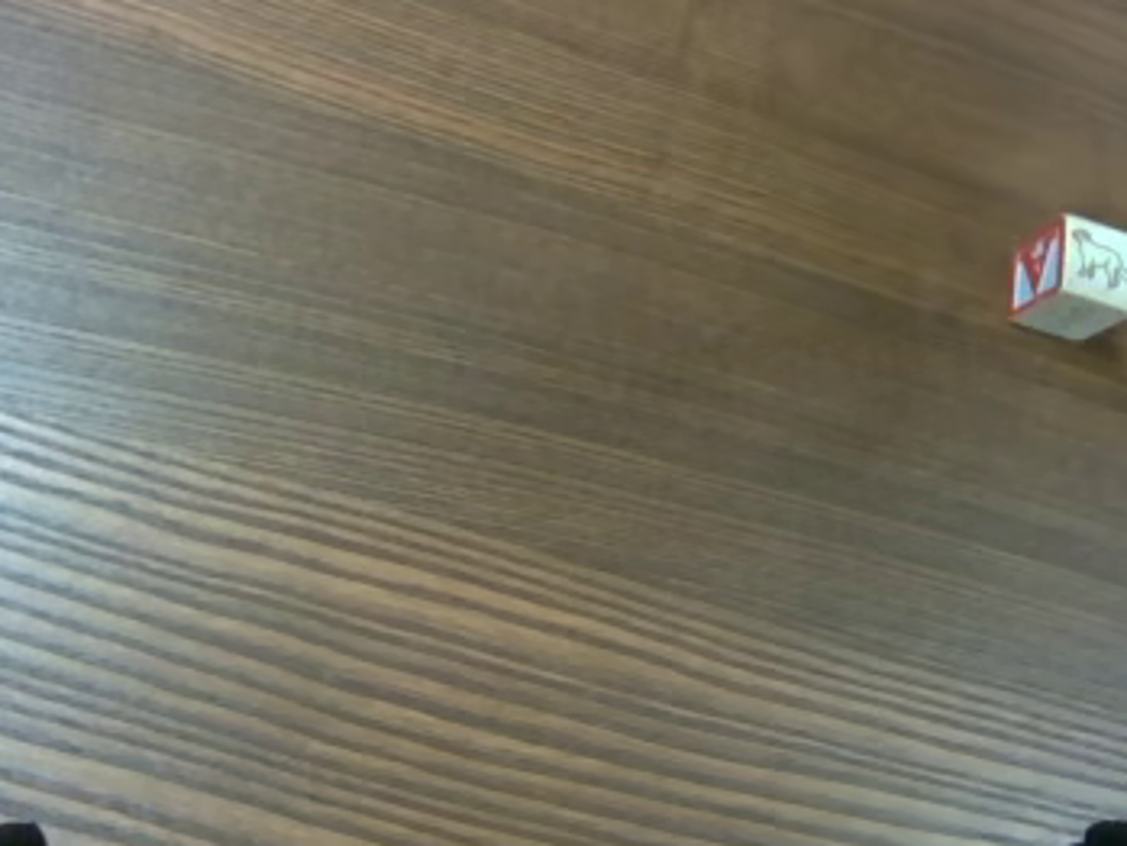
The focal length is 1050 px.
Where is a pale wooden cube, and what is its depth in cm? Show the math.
Location: (1080, 263)
Edge pixels: (1073, 338), (1081, 222)
Size in the image = √((1081 − 1073)² + (338 − 222)²) = 116 px
True size ≈ 4.0 cm
Distance from the camera = focal length × true size / size in the image = 1050 × 4.0 / 116 = 36.2 cm
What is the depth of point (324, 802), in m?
0.286
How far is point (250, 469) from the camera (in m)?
0.299
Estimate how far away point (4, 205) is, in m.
0.297
